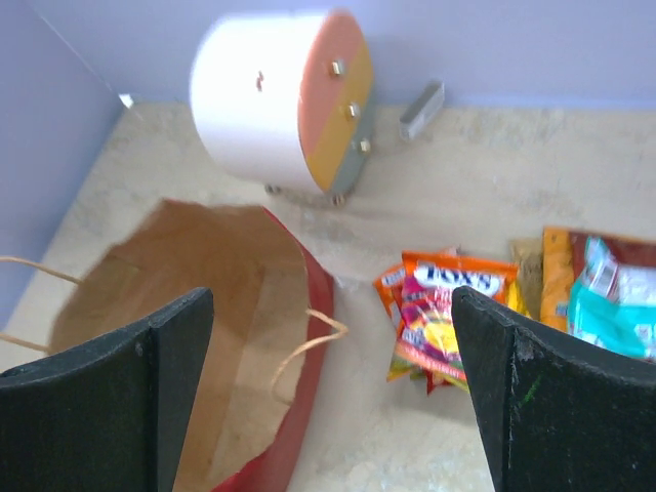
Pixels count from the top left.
Operator: Taking depth into account, what's the distance between point x=518, y=69 and point x=411, y=368? A rough figure will do.
Robot: Best guess: 483 millimetres.
Operator: Please tell me the depth of point x=77, y=352 as seen from the camera. A rough figure will do.
Robot: Roughly 87 millimetres from the viewpoint.
Operator: Looking at this photo, what's the depth of point x=49, y=93? A rough figure will do.
Robot: Close to 803 millimetres.
Operator: Say the depth of point x=411, y=368. A rough figure will do.
Robot: Maybe 439 millimetres.
